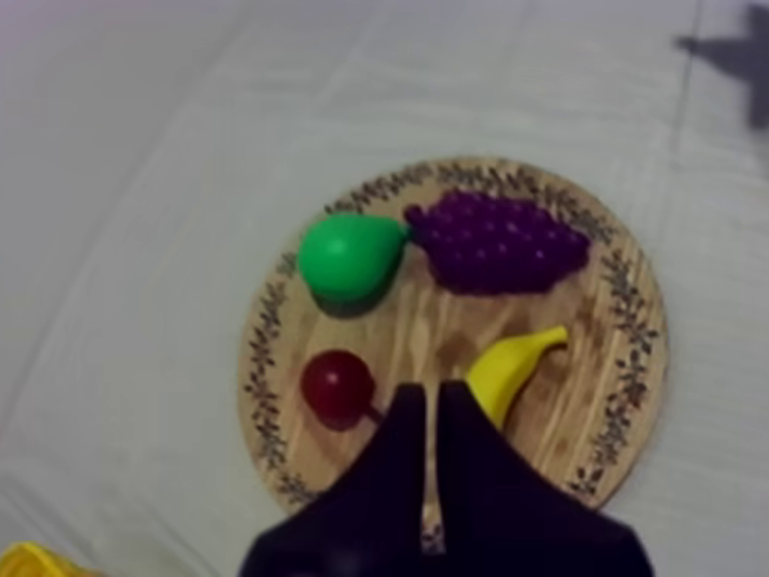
### Width of the small red fruit please.
about 49 mm

### the depth at the small red fruit?
about 403 mm

### What is the depth value of the banana?
about 387 mm

